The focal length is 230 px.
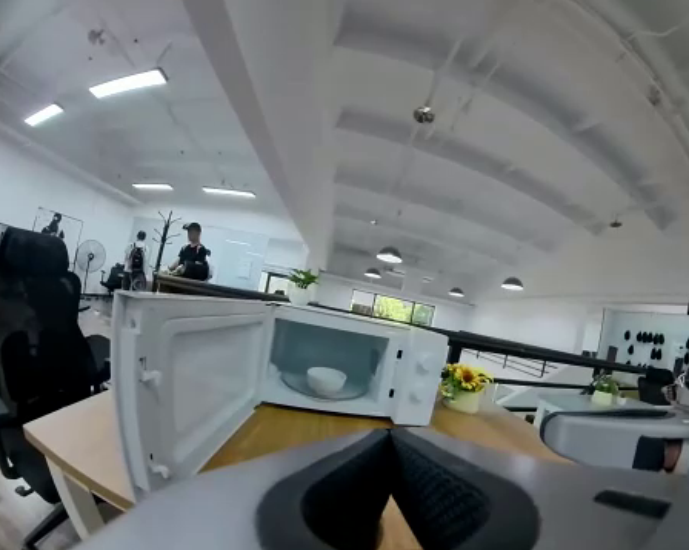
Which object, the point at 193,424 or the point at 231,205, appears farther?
the point at 231,205

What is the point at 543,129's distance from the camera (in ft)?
6.92

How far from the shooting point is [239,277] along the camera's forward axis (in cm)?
529.3

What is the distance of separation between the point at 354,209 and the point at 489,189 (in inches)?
119.95

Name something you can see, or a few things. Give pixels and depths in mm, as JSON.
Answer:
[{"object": "bowl", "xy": [325, 378], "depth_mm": 522}, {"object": "microwave", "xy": [354, 361], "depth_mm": 746}]

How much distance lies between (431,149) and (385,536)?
156.88 inches

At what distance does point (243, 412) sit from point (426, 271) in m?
6.37

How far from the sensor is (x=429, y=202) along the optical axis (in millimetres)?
4550

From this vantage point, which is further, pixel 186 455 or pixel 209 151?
pixel 209 151

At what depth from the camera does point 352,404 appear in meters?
0.52

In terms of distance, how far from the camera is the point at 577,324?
11.012ft

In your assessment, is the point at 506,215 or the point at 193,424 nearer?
the point at 193,424

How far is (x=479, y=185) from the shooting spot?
3.66 metres

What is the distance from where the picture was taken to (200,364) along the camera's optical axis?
0.897 feet

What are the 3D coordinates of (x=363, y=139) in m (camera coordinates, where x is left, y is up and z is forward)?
(-0.240, 2.135, 3.503)

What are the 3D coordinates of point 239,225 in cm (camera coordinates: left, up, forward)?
(243.2, 119.2, 537.6)

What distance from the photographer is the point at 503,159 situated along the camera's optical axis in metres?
2.92

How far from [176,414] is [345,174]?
4.92m
